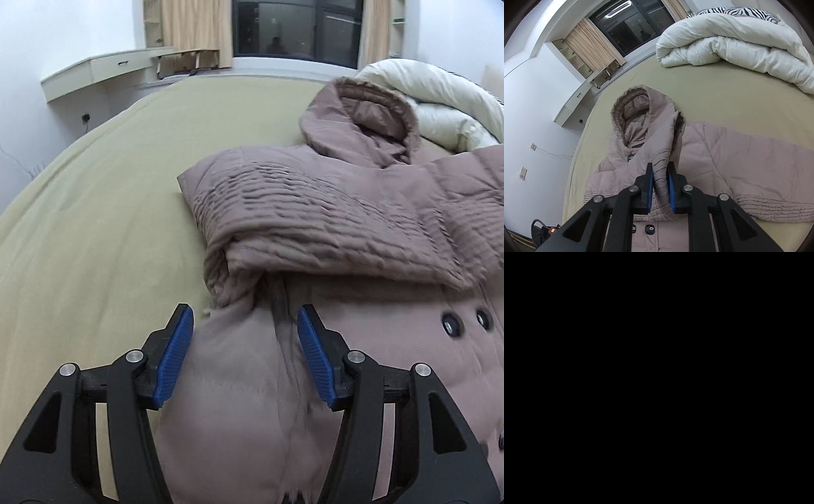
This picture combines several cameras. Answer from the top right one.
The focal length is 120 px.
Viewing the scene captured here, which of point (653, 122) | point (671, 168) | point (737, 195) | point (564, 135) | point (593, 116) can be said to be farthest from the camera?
point (564, 135)

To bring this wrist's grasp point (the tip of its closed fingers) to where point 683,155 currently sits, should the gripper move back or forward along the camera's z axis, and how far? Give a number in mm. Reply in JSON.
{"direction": "forward", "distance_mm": 135}

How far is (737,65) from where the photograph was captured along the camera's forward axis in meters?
0.381

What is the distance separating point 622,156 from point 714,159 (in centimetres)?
26.4

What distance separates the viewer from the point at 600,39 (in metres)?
1.745

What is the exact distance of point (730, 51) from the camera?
1.046 ft

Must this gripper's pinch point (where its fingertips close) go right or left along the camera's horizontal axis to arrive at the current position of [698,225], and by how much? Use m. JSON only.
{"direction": "right", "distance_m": 0.018}

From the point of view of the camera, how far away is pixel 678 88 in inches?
19.34

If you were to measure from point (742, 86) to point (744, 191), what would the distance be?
1.111ft

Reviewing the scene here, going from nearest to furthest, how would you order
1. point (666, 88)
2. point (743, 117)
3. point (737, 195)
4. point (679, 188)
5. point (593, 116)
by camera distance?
point (679, 188) → point (737, 195) → point (743, 117) → point (666, 88) → point (593, 116)

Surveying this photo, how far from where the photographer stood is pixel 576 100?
1467mm

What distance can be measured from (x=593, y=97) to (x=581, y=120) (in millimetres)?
490

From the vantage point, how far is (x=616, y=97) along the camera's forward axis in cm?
86.3

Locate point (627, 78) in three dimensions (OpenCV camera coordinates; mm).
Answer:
(-329, -570, 1104)

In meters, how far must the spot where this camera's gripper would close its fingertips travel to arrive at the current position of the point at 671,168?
0.026

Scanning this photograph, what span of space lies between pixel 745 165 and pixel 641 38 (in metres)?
3.063

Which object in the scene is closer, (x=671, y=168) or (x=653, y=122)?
(x=671, y=168)

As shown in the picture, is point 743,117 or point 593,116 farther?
point 593,116

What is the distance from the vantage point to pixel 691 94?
420mm

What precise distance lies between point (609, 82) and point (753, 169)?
2153 millimetres

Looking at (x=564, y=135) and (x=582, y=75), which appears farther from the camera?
(x=582, y=75)

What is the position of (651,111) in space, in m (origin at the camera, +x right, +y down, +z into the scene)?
(-0.026, -0.066, 0.358)

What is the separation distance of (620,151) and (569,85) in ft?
7.130

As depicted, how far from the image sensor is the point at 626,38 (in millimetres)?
2043

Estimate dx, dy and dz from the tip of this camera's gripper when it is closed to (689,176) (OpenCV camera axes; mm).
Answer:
(61, 52, 101)

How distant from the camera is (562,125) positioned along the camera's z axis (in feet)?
4.885

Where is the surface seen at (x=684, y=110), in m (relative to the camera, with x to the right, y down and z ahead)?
(0.083, -0.075, 0.386)
